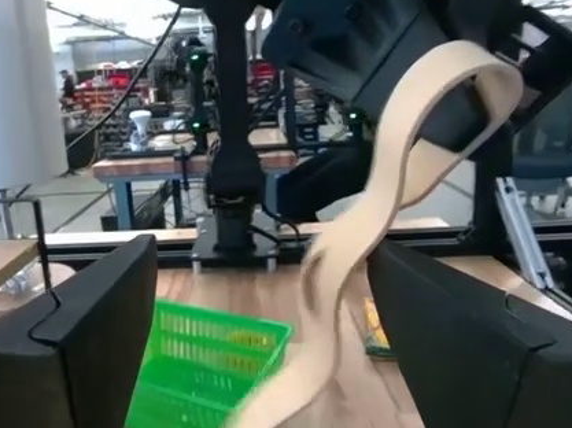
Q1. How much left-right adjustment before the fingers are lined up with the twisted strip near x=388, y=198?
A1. About 2.6 cm to the right.

